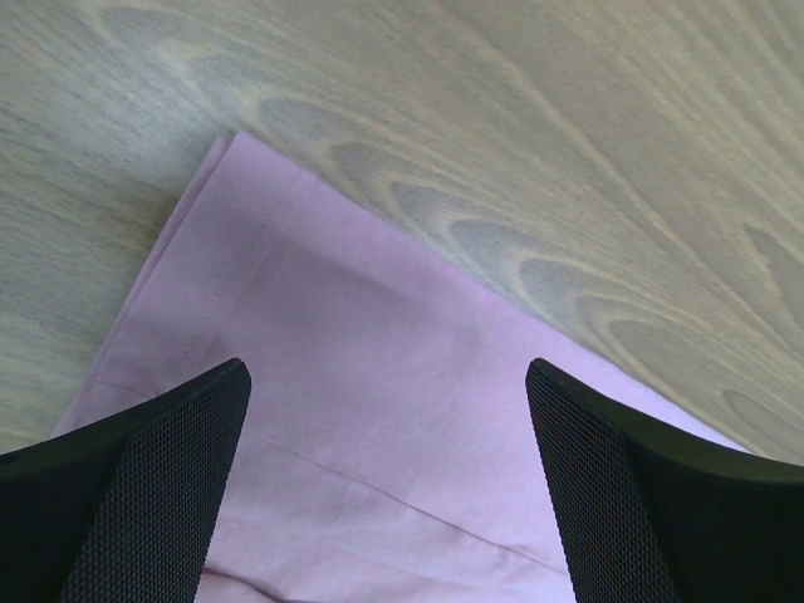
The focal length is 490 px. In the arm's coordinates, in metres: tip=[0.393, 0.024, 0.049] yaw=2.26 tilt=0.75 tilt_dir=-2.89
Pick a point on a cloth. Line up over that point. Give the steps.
Cloth: at (386, 483)
Spot straight below the gripper: (354, 341)
Error right in the picture ≈ 0.012 m
Error up in the picture ≈ -0.061 m
Picture right, in the arm's axes = (cos(yaw), sin(yaw)) = (cos(2.26), sin(2.26)) = (-0.636, 0.772)
Picture up, in the arm's axes = (-sin(yaw), cos(yaw)) = (-0.772, -0.636)
Move = error right · picture right + error up · picture up = 0.012 · (-0.636, 0.772) + (-0.061) · (-0.772, -0.636) = (0.039, 0.048) m
Goal = tip + move = (0.393, 0.024) + (0.039, 0.048) = (0.432, 0.072) m
Distance to move = √(0.039² + 0.048²) = 0.062 m
Already lined up (within 0.02 m)? 0.062 ≥ 0.02, so no
